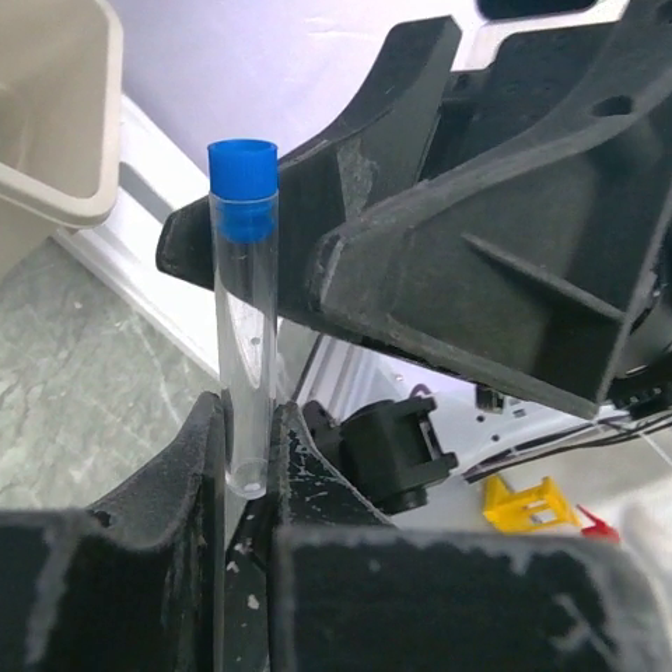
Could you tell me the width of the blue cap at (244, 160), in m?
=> 0.012 m
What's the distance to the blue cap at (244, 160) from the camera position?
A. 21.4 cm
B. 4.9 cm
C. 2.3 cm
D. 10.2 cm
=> D
